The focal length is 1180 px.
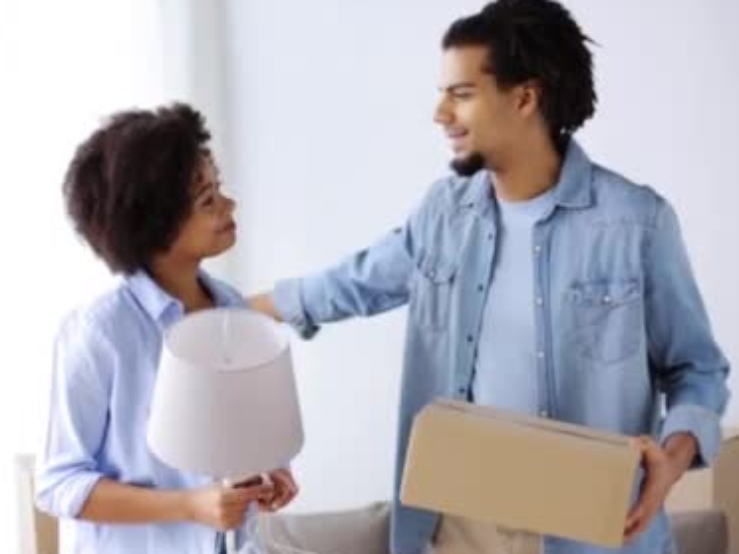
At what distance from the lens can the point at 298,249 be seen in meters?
3.07

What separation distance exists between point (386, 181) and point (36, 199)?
865 millimetres

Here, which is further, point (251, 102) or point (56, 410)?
point (251, 102)

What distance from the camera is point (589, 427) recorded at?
1444 millimetres

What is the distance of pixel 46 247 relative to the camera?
263 centimetres

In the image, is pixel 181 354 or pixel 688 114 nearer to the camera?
pixel 181 354

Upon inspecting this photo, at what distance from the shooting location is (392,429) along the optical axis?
3.02 m

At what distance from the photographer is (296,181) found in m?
3.07

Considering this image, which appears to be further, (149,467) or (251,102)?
(251,102)

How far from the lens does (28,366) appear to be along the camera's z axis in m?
2.55

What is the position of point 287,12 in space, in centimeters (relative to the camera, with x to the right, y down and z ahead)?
(-21, -68, 305)

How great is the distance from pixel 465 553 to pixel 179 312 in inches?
19.4

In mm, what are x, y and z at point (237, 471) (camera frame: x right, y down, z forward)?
(-139, 205, 1242)

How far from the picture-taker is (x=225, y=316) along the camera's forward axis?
1317 millimetres

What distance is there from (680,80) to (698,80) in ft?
0.13

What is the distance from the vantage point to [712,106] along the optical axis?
2607 mm

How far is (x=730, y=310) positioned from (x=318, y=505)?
3.76 ft

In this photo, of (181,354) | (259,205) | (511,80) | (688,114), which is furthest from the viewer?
(259,205)

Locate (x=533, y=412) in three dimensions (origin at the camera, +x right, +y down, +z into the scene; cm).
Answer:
(21, 17, 154)

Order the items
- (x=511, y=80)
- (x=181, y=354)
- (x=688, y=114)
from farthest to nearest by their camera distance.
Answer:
(x=688, y=114), (x=511, y=80), (x=181, y=354)

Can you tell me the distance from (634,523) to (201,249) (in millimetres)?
616

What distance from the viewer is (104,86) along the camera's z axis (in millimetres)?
2743

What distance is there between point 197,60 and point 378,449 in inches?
43.3
